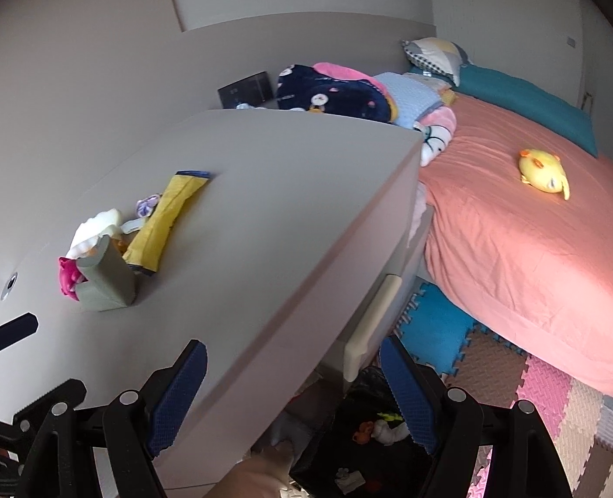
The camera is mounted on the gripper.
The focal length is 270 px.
<question>Checking: how far is the surface at (399, 230) from my camera right now? I need it in m.</question>
<answer>around 0.388 m</answer>
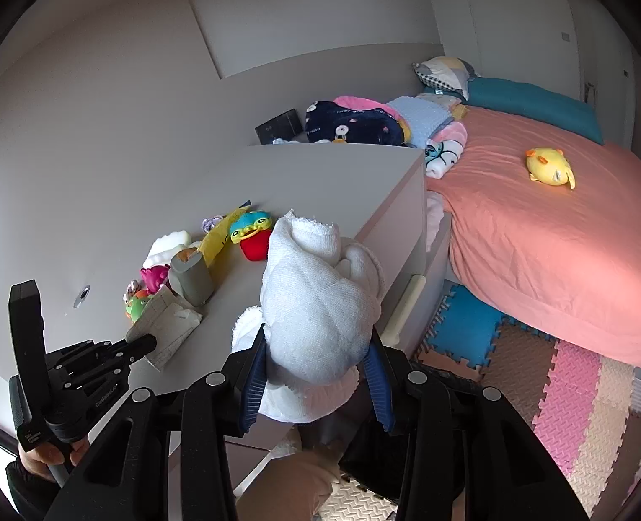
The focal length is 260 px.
<question>Checking: how far is the surface at (335, 474) from my camera right now? I need it in m.</question>
<answer>around 0.548 m</answer>
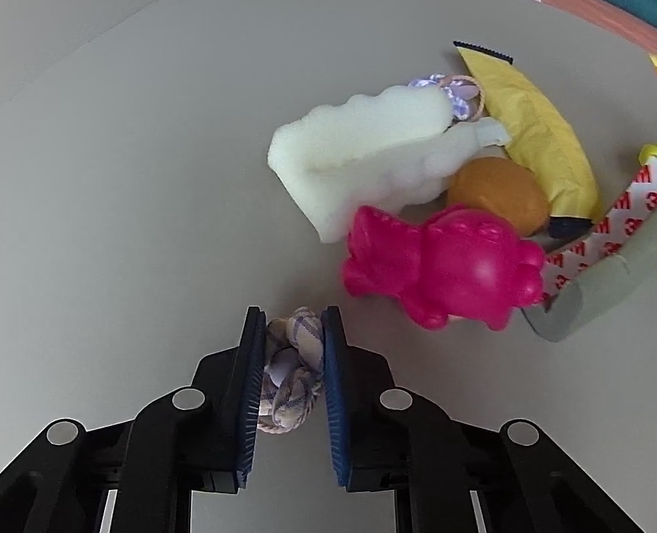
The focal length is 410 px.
<question>Checking: how far is the surface at (645, 180) from my camera right now? I need it in m.</question>
<answer>around 0.119 m</answer>
